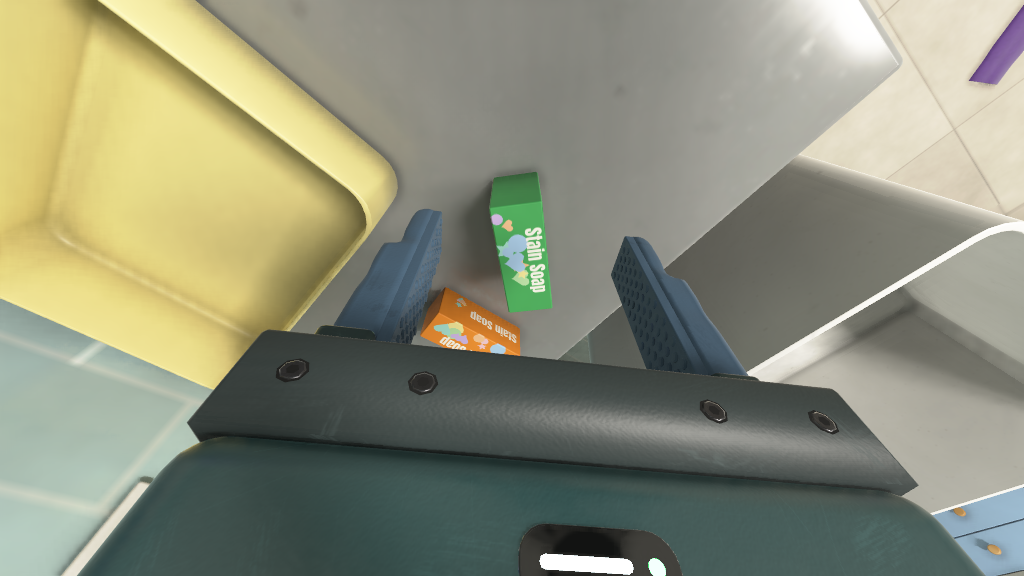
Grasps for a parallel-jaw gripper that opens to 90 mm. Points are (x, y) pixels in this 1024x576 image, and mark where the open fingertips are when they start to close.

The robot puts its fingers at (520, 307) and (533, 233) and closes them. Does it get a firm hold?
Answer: No

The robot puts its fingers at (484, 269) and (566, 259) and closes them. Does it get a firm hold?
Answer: Yes

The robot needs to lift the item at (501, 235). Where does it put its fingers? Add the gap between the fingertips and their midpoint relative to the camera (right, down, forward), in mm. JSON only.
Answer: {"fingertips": [[486, 246], [558, 237]], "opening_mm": 57, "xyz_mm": [8, -36, 283]}

